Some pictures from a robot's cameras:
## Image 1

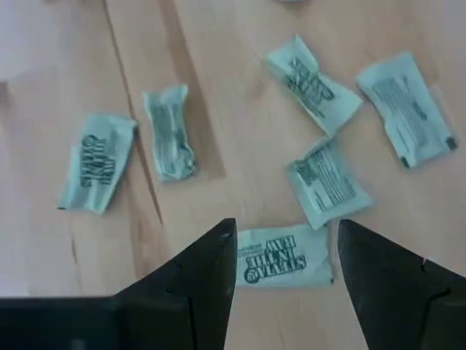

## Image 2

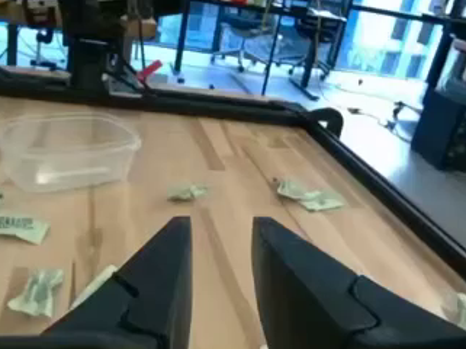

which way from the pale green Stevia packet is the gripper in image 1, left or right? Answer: right
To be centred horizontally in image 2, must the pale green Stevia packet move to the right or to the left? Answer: right
